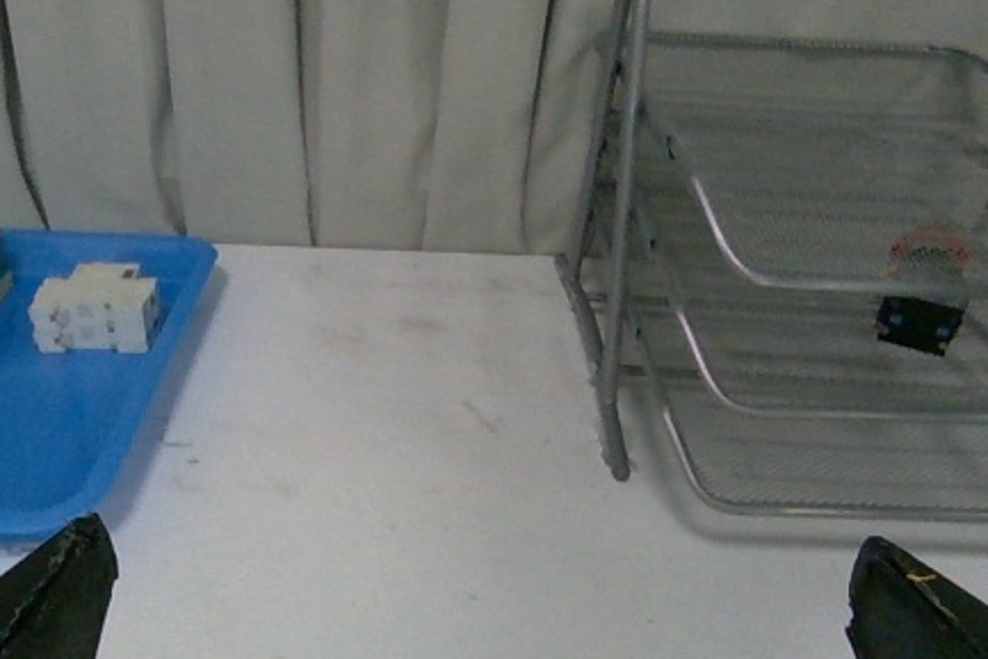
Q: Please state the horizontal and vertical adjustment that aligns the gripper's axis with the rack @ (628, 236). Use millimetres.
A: 131 mm right and 140 mm down.
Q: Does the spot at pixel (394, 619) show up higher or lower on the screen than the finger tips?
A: Lower.
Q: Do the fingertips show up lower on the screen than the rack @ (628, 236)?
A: Yes.
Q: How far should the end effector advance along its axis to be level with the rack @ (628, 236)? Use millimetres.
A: About 400 mm.
